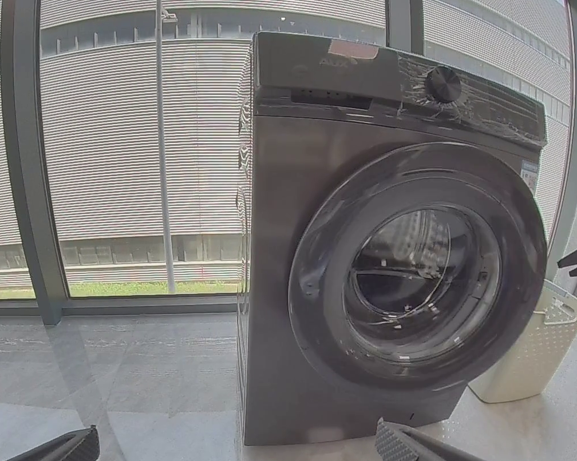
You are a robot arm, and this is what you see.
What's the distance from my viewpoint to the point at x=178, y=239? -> 1187 millimeters
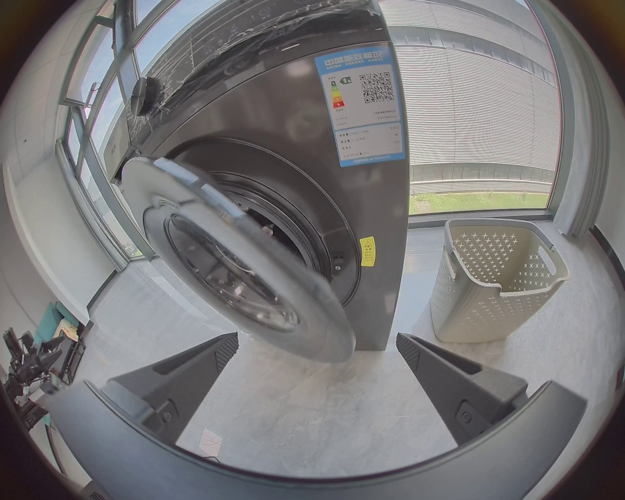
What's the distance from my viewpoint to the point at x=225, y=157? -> 181 millimeters
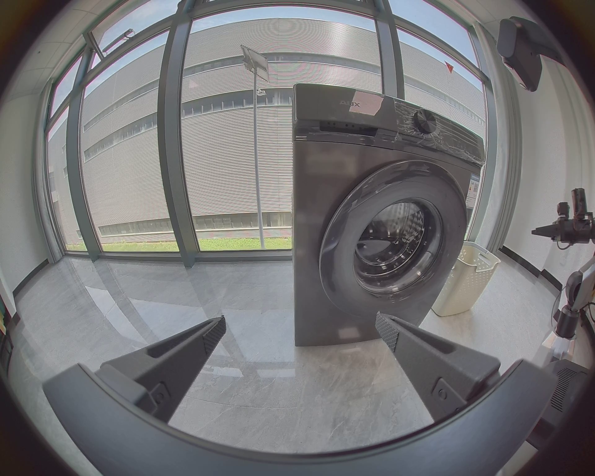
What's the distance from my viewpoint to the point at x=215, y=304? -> 787 millimeters
